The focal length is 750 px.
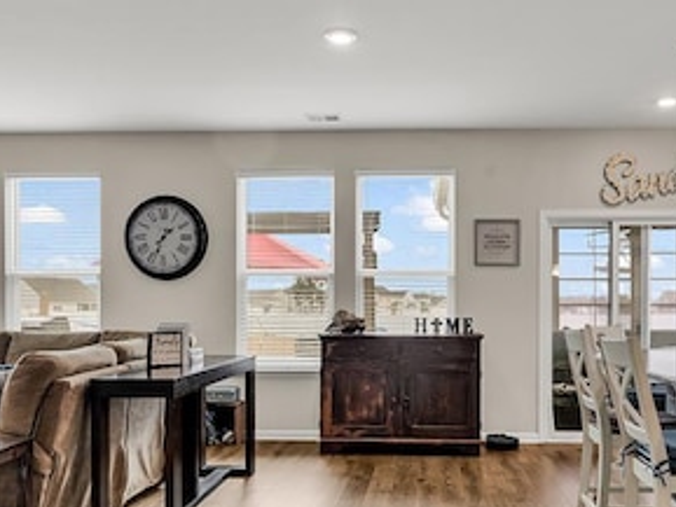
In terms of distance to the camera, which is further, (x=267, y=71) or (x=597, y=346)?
(x=267, y=71)

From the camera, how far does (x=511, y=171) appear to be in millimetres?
6215

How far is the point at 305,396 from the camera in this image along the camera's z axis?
20.6ft

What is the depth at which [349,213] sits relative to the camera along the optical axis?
6.37m

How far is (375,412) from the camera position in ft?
18.5

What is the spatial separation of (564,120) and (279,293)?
2.74m

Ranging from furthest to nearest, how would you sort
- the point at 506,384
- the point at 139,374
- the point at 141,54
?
the point at 506,384, the point at 141,54, the point at 139,374

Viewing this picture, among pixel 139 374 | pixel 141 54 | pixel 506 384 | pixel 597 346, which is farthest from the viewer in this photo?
pixel 506 384

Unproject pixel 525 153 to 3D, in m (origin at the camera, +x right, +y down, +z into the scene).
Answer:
(1.58, -0.83, 6.22)

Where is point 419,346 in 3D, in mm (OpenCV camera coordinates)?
(637, 724, 5635)

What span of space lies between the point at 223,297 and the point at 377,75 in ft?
8.39

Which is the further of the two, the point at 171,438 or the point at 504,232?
the point at 504,232

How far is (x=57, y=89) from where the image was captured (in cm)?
534

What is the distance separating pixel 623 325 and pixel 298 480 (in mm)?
2940

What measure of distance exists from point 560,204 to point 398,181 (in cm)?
136

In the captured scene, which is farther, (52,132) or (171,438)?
(52,132)

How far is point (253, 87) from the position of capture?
16.9ft

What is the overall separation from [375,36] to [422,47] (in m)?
0.31

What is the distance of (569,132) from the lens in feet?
20.3

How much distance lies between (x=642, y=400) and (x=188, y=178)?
15.8ft

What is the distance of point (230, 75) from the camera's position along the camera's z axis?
4902 millimetres

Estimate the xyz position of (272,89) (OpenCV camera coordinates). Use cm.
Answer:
(-43, -109, 519)

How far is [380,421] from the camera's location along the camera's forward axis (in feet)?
18.4
